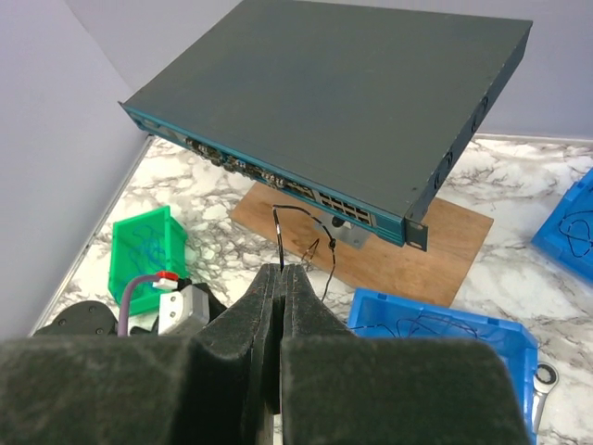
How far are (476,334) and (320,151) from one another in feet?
1.061

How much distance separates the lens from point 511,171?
2.182 ft

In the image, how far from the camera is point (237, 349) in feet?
0.210

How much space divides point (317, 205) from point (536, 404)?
40.7 cm

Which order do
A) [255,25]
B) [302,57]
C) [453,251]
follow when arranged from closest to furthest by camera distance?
1. [302,57]
2. [255,25]
3. [453,251]

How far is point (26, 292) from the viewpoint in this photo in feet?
2.432

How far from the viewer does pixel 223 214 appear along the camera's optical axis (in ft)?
2.495

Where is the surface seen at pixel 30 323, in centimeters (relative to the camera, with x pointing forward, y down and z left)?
(75.5, 20.7, 56.5)

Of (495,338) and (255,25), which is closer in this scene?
(495,338)

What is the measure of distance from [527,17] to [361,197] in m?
0.454

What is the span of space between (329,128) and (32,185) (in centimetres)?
66.9

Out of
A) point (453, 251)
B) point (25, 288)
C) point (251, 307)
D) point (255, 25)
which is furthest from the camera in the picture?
point (25, 288)

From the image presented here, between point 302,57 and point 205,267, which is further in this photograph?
point 205,267

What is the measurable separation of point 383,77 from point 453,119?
10.1cm

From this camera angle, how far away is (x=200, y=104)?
0.465 meters

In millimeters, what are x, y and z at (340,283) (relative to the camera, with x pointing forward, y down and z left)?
(628, 101, -72)

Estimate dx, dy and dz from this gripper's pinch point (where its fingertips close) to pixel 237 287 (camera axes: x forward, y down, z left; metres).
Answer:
(0.518, 0.096, 0.106)

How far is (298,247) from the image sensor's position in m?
0.667

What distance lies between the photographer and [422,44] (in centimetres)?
40.9

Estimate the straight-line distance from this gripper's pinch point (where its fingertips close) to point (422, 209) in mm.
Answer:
211

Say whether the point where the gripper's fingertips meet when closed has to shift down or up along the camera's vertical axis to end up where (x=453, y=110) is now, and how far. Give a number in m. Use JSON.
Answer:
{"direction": "up", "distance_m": 0.127}

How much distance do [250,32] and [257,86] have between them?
139 millimetres

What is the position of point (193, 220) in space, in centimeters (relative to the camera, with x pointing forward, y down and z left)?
(77.0, -0.9, 22.4)

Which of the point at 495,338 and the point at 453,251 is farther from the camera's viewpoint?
the point at 453,251

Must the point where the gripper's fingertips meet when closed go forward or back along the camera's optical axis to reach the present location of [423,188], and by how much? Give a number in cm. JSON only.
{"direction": "forward", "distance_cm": 15.6}

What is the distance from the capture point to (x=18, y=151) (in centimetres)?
69.3

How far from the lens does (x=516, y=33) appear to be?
37.7 centimetres
